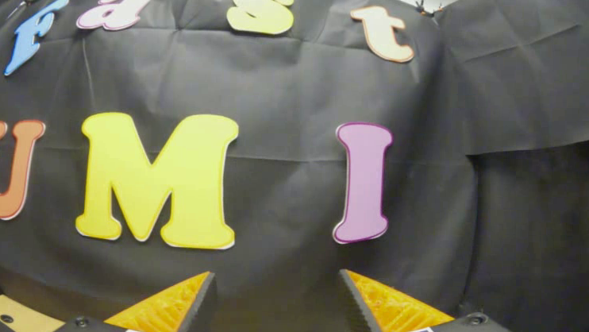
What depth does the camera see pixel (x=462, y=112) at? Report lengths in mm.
around 766 millimeters
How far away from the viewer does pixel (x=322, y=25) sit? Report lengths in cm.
around 70.2 centimeters
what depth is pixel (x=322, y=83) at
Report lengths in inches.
around 25.5 inches
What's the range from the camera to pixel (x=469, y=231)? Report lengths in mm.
around 709 millimeters
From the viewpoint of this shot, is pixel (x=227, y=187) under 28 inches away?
yes
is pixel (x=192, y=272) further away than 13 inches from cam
yes
